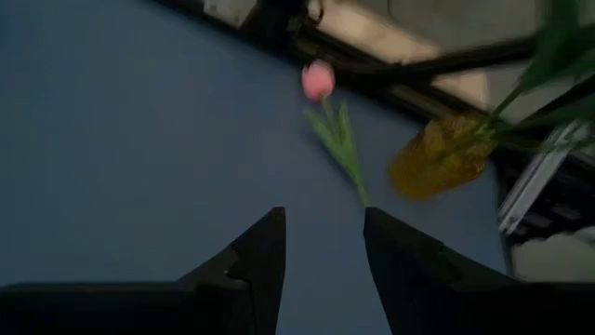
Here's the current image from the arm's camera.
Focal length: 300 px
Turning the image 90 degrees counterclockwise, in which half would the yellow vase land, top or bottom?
Top.
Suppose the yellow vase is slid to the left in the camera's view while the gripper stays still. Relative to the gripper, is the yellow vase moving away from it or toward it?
Toward it.
